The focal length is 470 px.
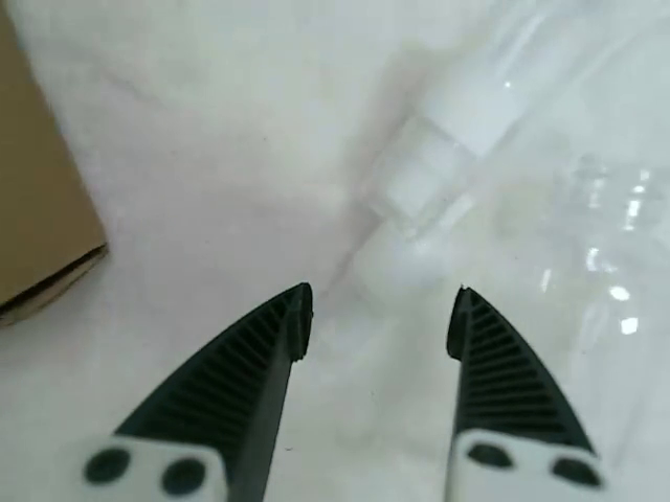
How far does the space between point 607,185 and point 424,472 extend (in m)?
0.11

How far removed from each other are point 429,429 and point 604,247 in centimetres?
8.1

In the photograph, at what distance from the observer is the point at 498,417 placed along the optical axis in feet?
0.28

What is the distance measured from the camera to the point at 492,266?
5.74 inches

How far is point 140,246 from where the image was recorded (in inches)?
5.75

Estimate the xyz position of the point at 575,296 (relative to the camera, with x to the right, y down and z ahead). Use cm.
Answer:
(7.0, 1.4, 14.5)

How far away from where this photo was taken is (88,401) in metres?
0.16

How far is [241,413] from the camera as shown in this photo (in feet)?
0.29

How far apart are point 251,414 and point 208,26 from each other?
0.10 meters

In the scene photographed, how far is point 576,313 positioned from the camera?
146mm

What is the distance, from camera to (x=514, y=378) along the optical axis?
9.7 cm

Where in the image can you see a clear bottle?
[585, 200]

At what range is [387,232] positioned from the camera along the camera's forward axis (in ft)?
0.46

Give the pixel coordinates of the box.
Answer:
[43, 231]

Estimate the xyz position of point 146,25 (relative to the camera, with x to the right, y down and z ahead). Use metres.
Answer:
(-0.056, -0.063, 0.133)

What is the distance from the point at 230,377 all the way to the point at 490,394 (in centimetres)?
5.3
